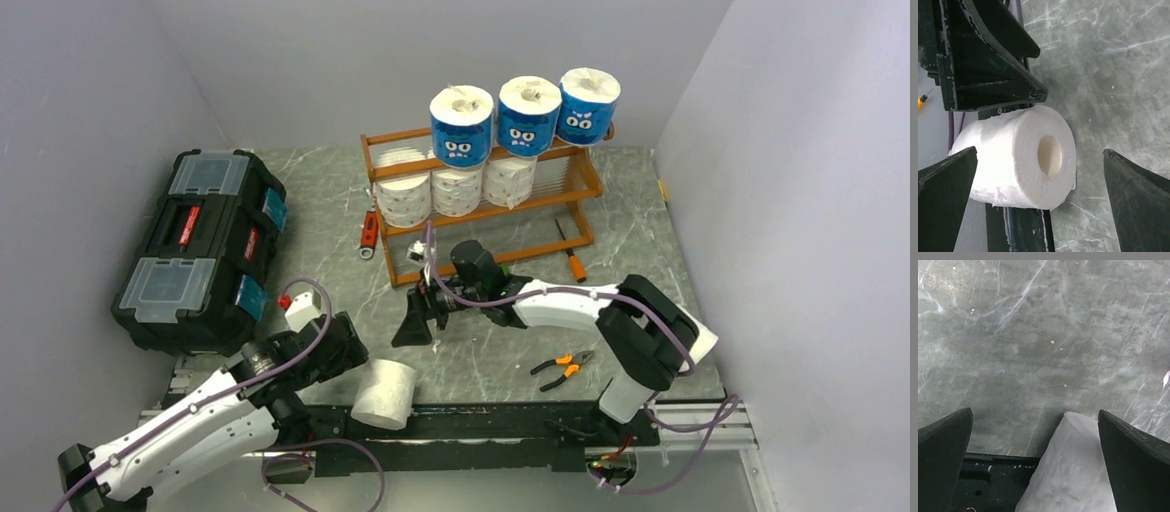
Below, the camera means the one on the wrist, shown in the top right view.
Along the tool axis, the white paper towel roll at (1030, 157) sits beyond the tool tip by 1.2 inches.
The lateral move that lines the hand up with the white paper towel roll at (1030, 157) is 0.4 inches left.
